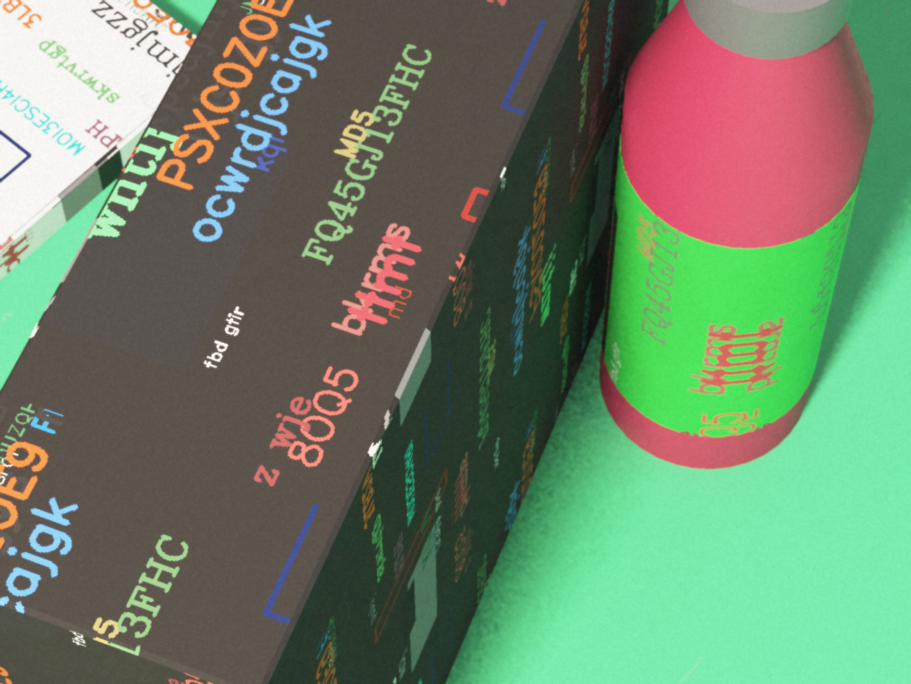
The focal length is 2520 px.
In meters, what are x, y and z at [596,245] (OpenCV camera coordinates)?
(0.030, -0.020, 0.532)

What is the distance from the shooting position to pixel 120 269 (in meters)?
0.402

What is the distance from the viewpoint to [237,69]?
0.422m

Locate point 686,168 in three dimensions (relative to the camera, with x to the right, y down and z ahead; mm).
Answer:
(42, -32, 463)

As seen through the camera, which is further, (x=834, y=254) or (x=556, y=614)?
(x=556, y=614)

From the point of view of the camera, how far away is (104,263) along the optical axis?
0.402 metres

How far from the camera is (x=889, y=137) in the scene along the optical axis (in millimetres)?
598

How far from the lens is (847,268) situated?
580 millimetres

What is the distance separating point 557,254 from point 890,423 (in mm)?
110

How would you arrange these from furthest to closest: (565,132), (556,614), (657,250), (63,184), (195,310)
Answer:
(63,184), (556,614), (657,250), (565,132), (195,310)

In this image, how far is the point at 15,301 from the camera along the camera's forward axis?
576mm

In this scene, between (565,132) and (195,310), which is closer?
(195,310)

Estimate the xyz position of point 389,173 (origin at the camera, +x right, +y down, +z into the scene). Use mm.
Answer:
(-11, -27, 411)

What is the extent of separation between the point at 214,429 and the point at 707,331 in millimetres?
147

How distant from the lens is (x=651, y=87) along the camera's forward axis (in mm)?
464

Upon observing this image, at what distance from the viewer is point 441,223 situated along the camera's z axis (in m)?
0.406

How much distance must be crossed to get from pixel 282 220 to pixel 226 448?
0.042 meters

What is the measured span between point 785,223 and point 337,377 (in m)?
0.115

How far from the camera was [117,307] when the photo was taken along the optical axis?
398mm

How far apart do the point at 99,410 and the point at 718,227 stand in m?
0.137

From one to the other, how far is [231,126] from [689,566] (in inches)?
6.87

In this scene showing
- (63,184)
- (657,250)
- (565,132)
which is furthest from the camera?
(63,184)
